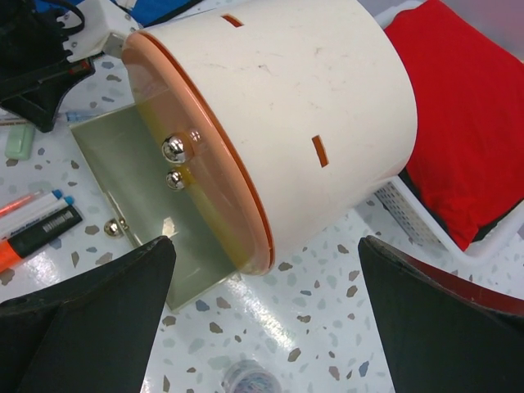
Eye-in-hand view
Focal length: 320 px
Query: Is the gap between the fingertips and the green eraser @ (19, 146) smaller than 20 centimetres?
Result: nope
